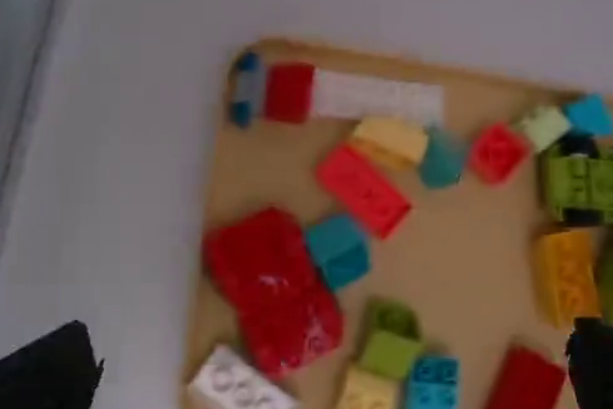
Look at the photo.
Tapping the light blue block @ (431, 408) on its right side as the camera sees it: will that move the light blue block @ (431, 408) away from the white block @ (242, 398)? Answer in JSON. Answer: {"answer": "no"}
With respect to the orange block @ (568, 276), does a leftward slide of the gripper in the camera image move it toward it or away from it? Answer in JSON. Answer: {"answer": "away from it"}
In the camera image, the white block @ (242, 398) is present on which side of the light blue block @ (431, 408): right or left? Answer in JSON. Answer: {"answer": "left"}
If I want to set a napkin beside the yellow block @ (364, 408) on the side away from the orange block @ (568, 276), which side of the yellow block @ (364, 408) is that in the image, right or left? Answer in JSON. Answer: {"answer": "left"}
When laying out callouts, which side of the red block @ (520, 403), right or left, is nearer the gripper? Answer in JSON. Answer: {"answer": "left"}
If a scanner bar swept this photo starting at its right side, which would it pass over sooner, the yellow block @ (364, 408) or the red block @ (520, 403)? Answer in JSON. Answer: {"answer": "the red block"}
